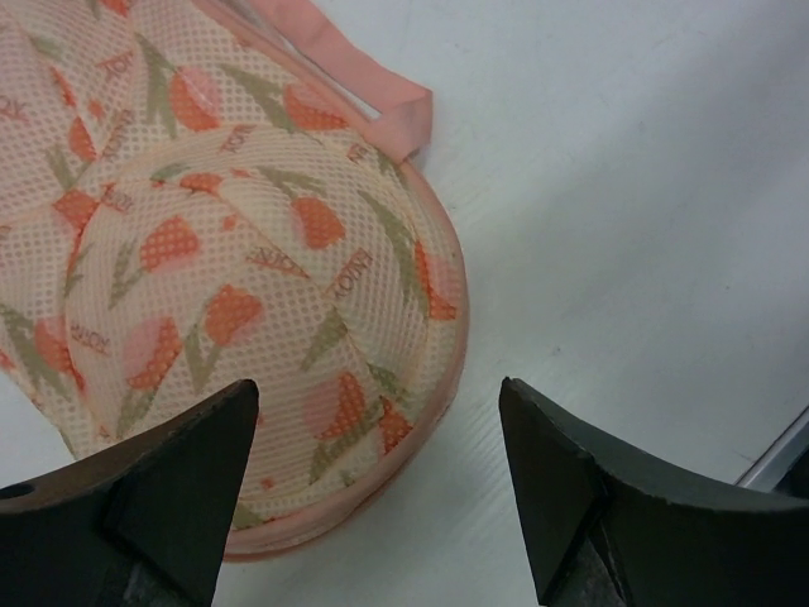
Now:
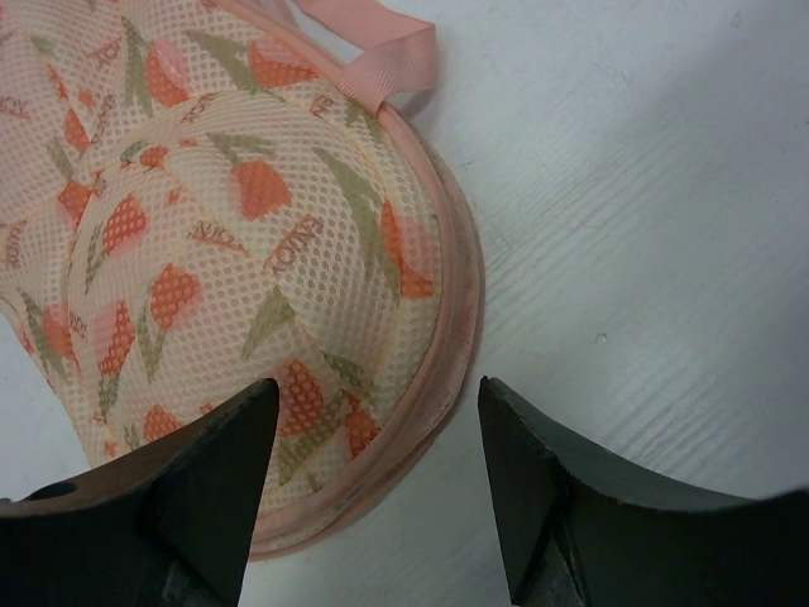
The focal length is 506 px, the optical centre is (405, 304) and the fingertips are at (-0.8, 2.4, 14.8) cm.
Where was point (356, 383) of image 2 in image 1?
[392, 390]
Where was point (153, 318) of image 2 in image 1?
[207, 334]
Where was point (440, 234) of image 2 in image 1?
[459, 269]
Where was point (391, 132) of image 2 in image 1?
[411, 180]
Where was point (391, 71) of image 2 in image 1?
[408, 129]
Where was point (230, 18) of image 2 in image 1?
[265, 60]
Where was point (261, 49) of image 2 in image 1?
[296, 94]
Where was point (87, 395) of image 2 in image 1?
[92, 411]
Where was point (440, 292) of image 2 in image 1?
[460, 316]
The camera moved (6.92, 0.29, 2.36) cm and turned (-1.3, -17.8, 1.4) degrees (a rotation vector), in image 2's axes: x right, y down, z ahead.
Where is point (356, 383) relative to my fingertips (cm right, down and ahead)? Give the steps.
Match in image 1: (392, 390)
Lens distortion: small
With the camera's turn undone = (392, 390) rotated by (1.3, 17.8, -1.4) degrees = (555, 380)
Shift in x = 555 − 356 = 199 px
Pixels from centre = 555 − 405 = 150 px
Depth = (focal length × move right − pixels from centre × move ahead) / shift = (506 × 6.92 − 150 × 2.36) / 199 = (3501.52 − 354) / 199 = 3147.52 / 199 = 15.8 cm
Right of the camera = (x − centre x) × depth / focal length = (356 − 405) × 15.8 / 506 = -1.5 cm
Down from the camera = (y − centre y) × depth / focal length = (383 − 304) × 15.8 / 506 = 2.5 cm
From the fingertips = (right, down, depth) − fingertips = (-1.5, 2.5, 15.8) − (-0.8, 2.4, 14.8) = (-0.7, 0.1, 1.0) cm
Between the fingers? maybe
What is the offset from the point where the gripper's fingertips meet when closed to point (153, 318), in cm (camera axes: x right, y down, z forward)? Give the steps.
Match in image 1: (207, 334)
Lens distortion: small
With the camera's turn undone = (207, 334) rotated by (1.3, 17.8, -1.4) degrees = (374, 323)
Shift in x = 374 − 153 = 221 px
Pixels from centre = 374 − 405 = -31 px
Depth = (focal length × move right − pixels from centre × move ahead) / shift = (506 × 6.92 − (-31) × 2.36) / 221 = (3501.52 − (-73.16)) / 221 = 3574.68 / 221 = 16.2 cm
Right of the camera = (x − centre x) × depth / focal length = (153 − 405) × 16.2 / 506 = -8.1 cm
Down from the camera = (y − centre y) × depth / focal length = (318 − 304) × 16.2 / 506 = 0.4 cm
From the fingertips = (right, down, depth) − fingertips = (-8.1, 0.4, 16.2) − (-0.8, 2.4, 14.8) = (-7.3, -2.0, 1.4) cm
Between the fingers? no
